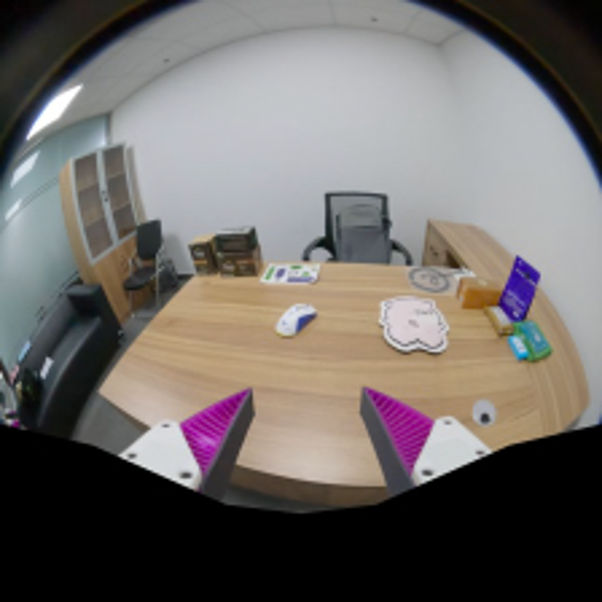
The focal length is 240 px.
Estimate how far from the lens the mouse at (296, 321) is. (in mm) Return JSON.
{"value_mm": 387}

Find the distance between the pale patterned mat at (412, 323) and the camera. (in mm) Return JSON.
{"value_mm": 358}

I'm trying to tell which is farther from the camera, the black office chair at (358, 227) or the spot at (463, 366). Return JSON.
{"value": "black office chair at (358, 227)"}

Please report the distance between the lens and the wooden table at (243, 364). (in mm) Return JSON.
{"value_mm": 332}

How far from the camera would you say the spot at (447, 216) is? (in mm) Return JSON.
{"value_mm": 1076}

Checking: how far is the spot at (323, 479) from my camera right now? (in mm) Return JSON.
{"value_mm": 187}

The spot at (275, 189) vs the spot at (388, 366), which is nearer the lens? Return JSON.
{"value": "spot at (388, 366)"}

